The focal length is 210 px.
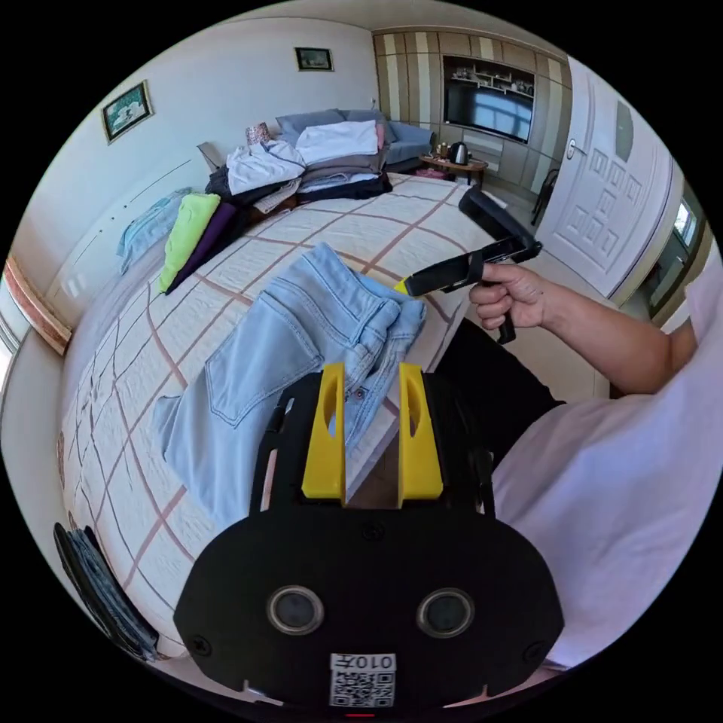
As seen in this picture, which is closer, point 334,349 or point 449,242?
point 334,349

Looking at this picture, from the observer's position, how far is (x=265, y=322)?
0.982 feet

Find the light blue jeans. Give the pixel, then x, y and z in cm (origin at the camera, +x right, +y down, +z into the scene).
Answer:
(301, 339), at (-8.8, -4.3, 28.7)

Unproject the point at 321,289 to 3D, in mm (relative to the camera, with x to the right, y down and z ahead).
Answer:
(-69, -130, 322)

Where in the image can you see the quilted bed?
(151, 361)

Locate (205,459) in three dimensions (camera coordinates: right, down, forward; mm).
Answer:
(-223, 125, 231)

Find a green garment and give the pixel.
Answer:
[184,226]

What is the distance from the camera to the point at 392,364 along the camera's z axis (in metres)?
0.278

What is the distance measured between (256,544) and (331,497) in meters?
0.028

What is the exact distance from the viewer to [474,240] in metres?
0.482

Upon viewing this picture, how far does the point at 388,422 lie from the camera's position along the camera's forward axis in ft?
1.152

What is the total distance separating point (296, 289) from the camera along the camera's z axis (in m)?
0.315

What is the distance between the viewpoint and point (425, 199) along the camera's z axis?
0.581 metres

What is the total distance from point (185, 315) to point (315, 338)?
44.4 cm

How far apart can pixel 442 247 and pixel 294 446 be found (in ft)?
1.834

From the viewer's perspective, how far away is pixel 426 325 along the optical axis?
40.7cm

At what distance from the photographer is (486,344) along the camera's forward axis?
49.3cm

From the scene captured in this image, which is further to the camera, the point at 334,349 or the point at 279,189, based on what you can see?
the point at 279,189

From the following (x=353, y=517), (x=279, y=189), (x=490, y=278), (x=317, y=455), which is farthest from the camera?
(x=279, y=189)

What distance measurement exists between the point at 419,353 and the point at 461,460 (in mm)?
336
